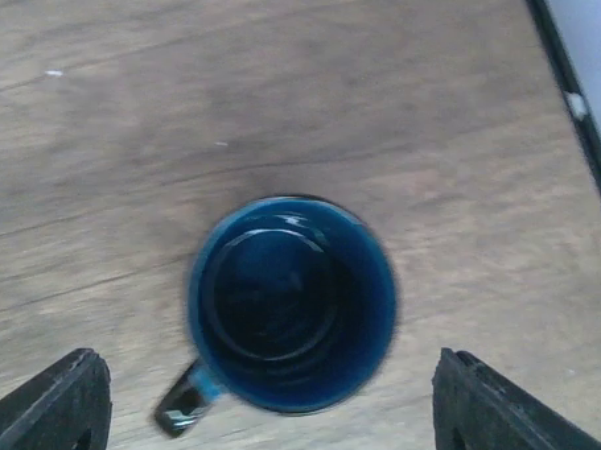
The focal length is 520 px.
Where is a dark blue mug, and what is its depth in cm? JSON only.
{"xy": [291, 288], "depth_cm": 28.9}
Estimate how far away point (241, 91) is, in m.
0.308
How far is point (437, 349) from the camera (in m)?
0.300
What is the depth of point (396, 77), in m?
0.321
